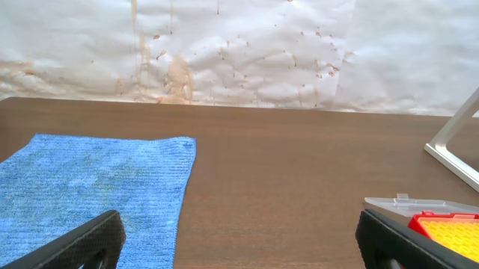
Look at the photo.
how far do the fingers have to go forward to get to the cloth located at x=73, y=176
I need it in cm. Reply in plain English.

Along where the gripper points, the separation between its tips and the cloth located at x=73, y=176 is 20.5 centimeters.

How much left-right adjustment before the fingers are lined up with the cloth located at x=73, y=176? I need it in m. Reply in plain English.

Lining my fingers up with the cloth located at x=73, y=176 takes a sideways move of 0.252 meters left.

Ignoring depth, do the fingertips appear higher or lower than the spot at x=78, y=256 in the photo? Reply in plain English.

In the photo, the fingertips appear higher than the spot at x=78, y=256.

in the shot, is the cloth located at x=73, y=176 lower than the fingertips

No.

